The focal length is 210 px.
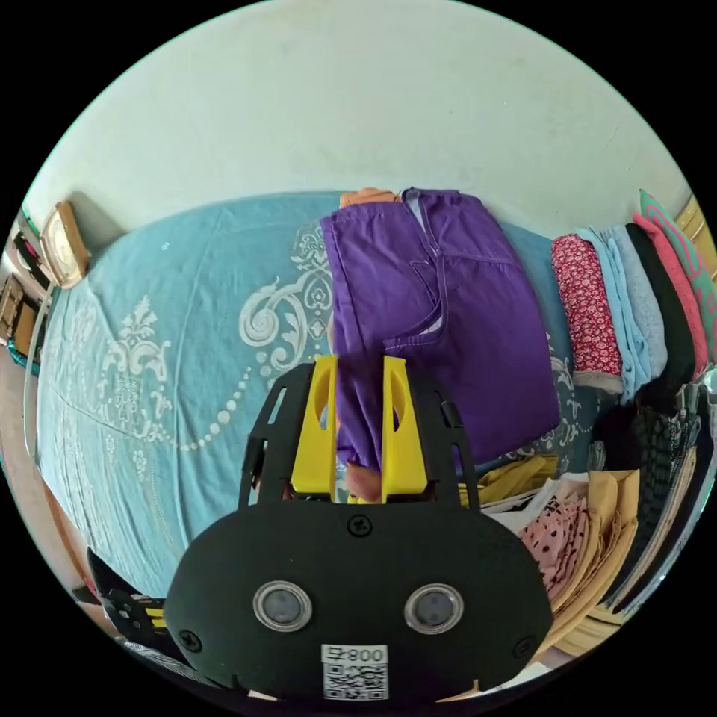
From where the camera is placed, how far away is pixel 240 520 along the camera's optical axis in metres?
0.04

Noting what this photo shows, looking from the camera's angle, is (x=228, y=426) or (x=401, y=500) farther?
(x=228, y=426)

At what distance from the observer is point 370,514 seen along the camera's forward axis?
0.153 ft

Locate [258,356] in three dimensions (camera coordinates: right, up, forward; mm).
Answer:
(-119, 9, 227)

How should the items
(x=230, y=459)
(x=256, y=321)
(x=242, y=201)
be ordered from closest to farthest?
(x=230, y=459), (x=256, y=321), (x=242, y=201)

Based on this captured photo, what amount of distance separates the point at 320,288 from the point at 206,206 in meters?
0.35

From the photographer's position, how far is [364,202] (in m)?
0.25

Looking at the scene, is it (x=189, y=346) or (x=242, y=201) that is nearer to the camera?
(x=189, y=346)

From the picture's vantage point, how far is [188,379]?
21.2cm

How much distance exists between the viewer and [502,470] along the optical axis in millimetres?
201

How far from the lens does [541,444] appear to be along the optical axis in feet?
0.76

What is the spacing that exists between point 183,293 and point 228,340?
0.431 feet

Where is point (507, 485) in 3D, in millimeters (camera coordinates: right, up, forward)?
(174, -143, 187)

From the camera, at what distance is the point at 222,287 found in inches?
9.66

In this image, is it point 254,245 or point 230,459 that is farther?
point 254,245

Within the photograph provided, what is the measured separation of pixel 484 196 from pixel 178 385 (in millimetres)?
635

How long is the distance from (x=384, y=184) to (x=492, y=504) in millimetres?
532

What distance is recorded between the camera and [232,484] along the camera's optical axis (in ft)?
0.61

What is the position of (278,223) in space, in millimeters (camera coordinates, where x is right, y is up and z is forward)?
(-134, 227, 279)

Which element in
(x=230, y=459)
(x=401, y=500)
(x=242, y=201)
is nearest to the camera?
(x=401, y=500)

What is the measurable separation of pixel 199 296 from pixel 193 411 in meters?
0.16

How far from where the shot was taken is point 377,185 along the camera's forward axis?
0.32 meters

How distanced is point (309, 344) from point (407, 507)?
0.21 m
